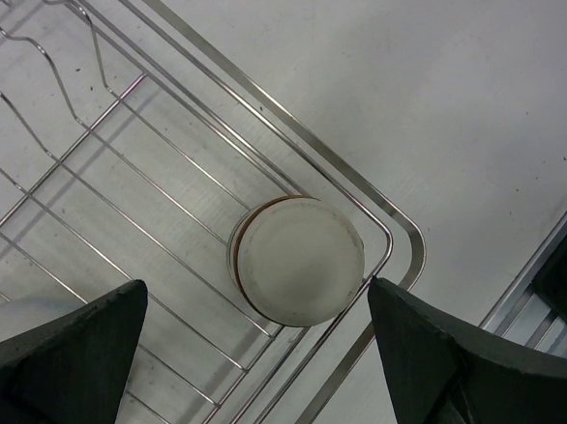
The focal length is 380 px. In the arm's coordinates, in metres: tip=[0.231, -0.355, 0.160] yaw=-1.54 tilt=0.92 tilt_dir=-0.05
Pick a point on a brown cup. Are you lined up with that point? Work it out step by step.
Brown cup: pixel (299, 261)
Where the gripper would land, going straight down: (258, 275)
Offset right in the image ~ 0.020 m
Offset up in the image ~ 0.007 m
Image right, in the arm's axes = (cos(yaw), sin(yaw)) = (cos(-1.54), sin(-1.54)) = (0.031, -1.000)
Image up, in the arm's axes = (-sin(yaw), cos(yaw)) = (1.000, 0.031)
Move = offset right * image right + offset up * image up = 0.020 * (0.031, -1.000) + 0.007 * (1.000, 0.031) = (0.008, -0.020) m
New position = tip + move = (0.231, -0.355) + (0.008, -0.020) = (0.239, -0.375) m
Distance to move = sqrt(0.008**2 + (-0.020)**2) = 0.022 m
Lined up (within 0.02 m)? 0.022 >= 0.02, so no
